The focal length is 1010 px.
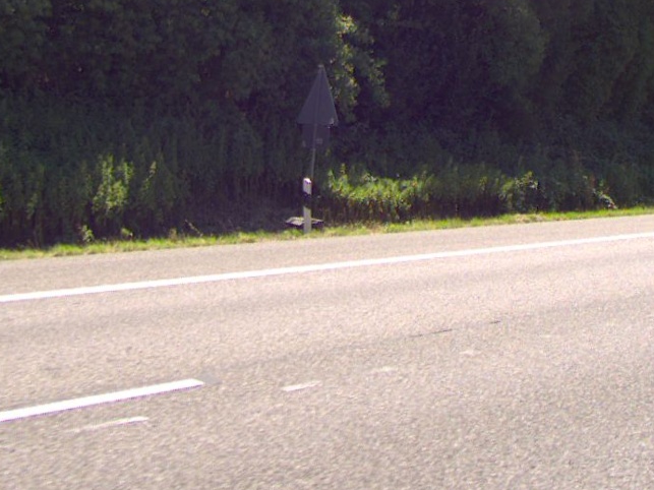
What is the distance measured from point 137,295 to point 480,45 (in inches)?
703

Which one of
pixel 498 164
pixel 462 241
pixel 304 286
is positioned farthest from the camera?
pixel 498 164

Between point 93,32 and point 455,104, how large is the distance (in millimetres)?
10825

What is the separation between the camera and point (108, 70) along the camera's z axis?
18.8m

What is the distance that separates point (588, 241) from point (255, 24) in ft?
25.2

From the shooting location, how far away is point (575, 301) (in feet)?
32.2

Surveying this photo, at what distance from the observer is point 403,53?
24.7 m

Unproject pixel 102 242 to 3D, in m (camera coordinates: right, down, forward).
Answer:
(-3.42, -0.04, 15.19)

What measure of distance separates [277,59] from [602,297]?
11.5m

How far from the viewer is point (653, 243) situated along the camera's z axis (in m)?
15.4

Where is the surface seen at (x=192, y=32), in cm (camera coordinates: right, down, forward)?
(-257, -390, 1890)

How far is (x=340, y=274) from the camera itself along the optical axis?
11.3 m

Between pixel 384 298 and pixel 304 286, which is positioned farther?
pixel 304 286

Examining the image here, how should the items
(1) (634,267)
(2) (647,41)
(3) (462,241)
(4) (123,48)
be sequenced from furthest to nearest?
(2) (647,41) → (4) (123,48) → (3) (462,241) → (1) (634,267)

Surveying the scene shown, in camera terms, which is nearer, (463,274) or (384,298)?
(384,298)

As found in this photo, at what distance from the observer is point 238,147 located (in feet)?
63.1

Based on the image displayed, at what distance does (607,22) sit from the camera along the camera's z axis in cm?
3153

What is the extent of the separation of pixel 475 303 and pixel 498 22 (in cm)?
1810

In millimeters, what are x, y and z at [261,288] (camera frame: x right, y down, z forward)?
(-662, 413, 10230)

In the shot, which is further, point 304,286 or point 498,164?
point 498,164

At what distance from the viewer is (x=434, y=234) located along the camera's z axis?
54.3 feet

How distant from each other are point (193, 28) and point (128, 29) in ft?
4.18

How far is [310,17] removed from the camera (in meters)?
21.1
